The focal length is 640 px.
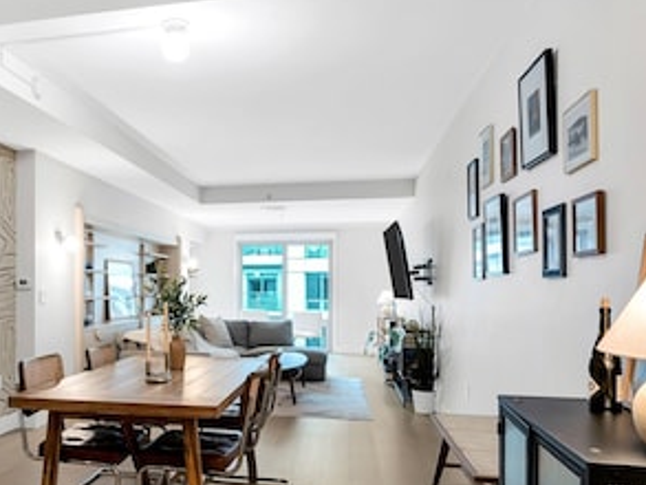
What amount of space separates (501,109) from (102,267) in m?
4.50

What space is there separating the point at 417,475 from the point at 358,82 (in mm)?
2622

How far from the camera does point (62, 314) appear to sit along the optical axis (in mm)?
5484

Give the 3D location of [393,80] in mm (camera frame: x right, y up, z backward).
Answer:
(417, 1075, -4576)

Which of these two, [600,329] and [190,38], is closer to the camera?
[600,329]

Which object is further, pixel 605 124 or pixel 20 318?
pixel 20 318

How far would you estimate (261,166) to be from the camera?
7.36 m

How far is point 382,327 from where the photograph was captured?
9.85 metres

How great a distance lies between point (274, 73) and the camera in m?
4.26

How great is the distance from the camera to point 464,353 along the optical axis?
4.91m

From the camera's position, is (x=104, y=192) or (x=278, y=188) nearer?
(x=104, y=192)

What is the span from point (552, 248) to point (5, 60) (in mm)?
3031

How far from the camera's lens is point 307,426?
5.59m

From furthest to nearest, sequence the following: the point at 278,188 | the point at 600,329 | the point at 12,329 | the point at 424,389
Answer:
the point at 278,188 > the point at 424,389 > the point at 12,329 > the point at 600,329

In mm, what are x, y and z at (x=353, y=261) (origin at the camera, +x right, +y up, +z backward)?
(464, -368, -12362)

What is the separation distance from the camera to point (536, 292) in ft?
10.4

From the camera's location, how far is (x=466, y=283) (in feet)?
16.2

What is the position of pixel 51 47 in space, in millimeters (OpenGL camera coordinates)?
(-1580, 1146, -3533)

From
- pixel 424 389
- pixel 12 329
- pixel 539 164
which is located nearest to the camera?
pixel 539 164

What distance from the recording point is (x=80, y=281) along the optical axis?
5847mm

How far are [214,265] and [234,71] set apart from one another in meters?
8.54

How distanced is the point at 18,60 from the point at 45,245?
199 centimetres

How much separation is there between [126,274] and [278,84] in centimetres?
403
